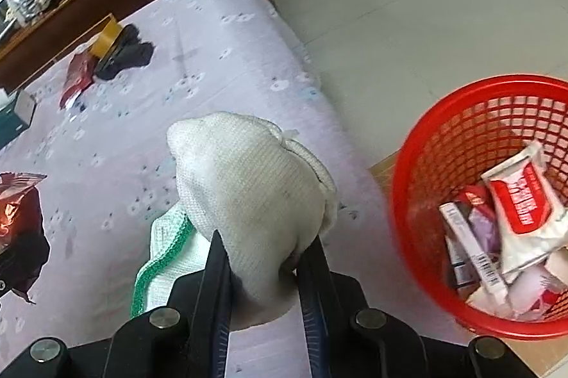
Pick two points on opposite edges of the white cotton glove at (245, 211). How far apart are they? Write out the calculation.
Physical span ~ 4.4 cm
Endpoints: (199, 231), (331, 177)
Apparent span = sqrt((331 - 199)**2 + (231 - 177)**2) = 143 px
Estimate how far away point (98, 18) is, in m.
0.964
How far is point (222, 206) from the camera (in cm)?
9.9
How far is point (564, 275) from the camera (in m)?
0.211
